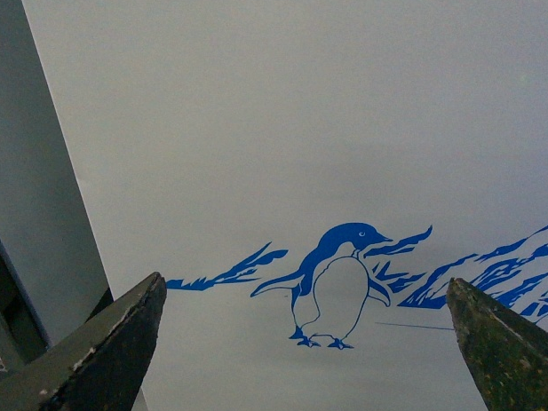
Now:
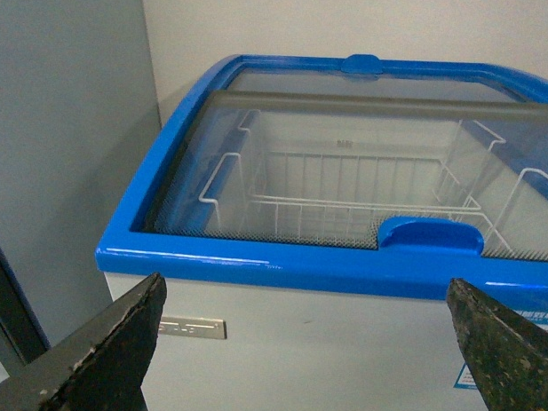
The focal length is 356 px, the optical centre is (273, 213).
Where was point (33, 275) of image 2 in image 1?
[32, 278]
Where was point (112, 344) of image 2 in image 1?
on the gripper
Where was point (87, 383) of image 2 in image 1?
on the gripper
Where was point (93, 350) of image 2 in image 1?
on the gripper
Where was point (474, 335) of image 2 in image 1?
on the gripper
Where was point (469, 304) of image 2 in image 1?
on the gripper
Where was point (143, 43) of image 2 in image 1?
hidden
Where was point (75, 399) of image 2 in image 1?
on the gripper
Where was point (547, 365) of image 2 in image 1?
on the gripper
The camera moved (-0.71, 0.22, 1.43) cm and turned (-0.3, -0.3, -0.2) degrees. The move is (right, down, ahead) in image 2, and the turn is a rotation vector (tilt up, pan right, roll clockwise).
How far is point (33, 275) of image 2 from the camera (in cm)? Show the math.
Match in image 1: (32, 278)
Lens distortion: small
With the camera's turn undone = (32, 278) rotated by (0.3, 0.3, 0.2) degrees = (35, 275)
Disparity in x = 35 - 33 = 2 px, too small to triangulate
Depth by eye ≈ 43.9 cm
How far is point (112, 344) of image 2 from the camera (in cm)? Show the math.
Match in image 1: it moves with the camera, so can't triangulate
Depth by eye ≈ 7.2 cm
